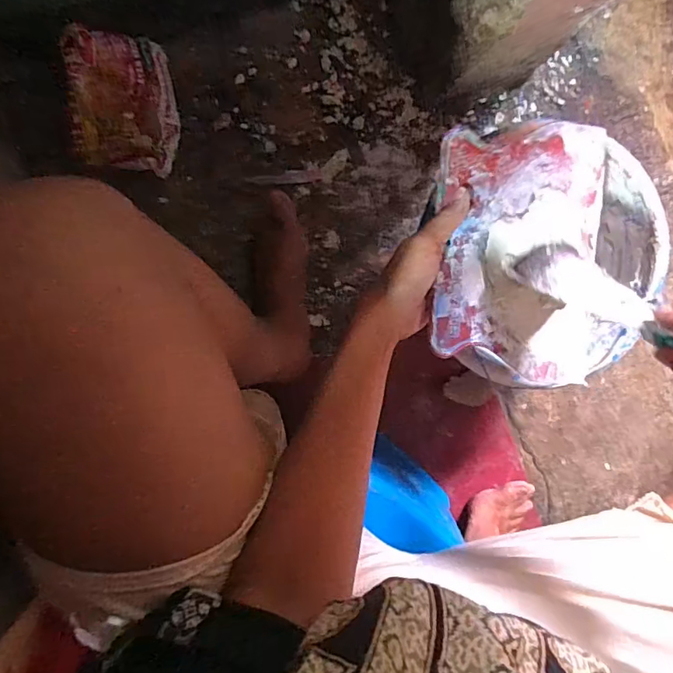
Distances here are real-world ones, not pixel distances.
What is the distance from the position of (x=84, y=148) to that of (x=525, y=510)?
0.691m

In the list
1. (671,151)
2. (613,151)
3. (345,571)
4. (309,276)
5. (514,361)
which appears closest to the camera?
(345,571)

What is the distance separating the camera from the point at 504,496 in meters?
0.647

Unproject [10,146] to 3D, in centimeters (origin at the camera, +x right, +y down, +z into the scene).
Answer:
(-29.7, -17.3, 45.5)

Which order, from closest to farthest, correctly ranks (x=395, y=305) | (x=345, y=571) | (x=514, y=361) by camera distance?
(x=345, y=571)
(x=395, y=305)
(x=514, y=361)

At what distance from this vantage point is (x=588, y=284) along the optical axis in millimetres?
360

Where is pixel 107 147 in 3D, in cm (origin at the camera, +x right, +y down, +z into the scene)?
(-24.5, -20.3, 53.5)

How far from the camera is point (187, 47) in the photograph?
22.35 inches

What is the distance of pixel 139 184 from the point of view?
0.566 metres

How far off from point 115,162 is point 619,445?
74.1cm

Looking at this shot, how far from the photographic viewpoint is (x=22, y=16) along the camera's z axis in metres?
0.459

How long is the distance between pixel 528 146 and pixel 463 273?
11.6 cm

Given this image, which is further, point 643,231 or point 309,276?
point 309,276

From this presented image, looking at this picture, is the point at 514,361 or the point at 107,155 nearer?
the point at 514,361

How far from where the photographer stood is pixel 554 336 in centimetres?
41.7

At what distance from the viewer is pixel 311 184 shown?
2.025 feet

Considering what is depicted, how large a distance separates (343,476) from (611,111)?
2.095 feet

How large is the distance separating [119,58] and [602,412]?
729mm

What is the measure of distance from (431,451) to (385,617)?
443mm

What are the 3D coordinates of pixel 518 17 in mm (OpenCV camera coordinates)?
(156, -273, 426)

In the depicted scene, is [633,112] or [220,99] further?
[633,112]

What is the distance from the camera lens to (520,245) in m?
0.391

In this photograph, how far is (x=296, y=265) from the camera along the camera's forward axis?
0.614m
